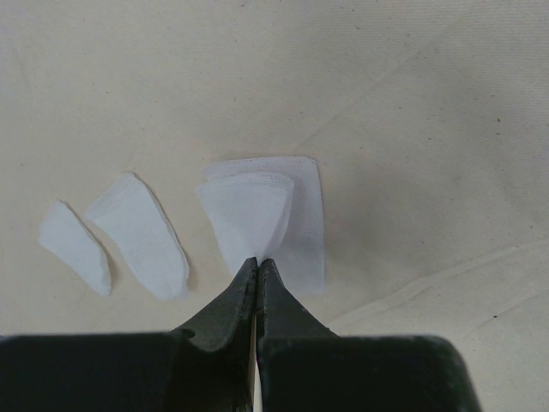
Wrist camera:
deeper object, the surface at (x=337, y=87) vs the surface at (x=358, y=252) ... The surface at (x=358, y=252)
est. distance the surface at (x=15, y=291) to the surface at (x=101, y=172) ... 9 inches
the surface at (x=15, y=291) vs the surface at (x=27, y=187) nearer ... The surface at (x=27, y=187)
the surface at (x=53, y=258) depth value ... 10 inches
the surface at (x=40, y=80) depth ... 7 inches
